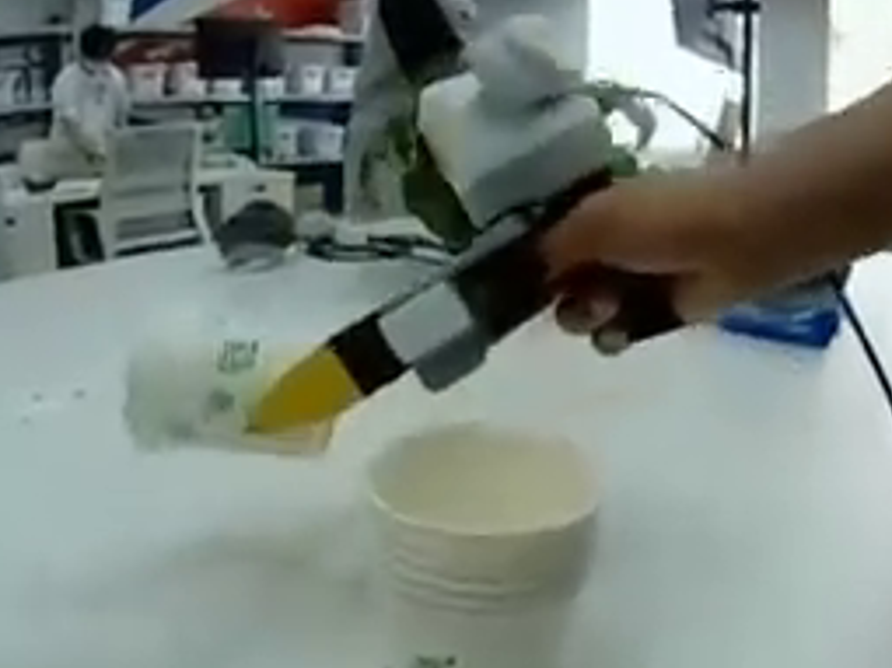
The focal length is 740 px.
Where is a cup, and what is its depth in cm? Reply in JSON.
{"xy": [522, 543], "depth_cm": 19.5}
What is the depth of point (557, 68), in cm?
26.9
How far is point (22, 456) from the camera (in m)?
0.47
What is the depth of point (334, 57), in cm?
546.2
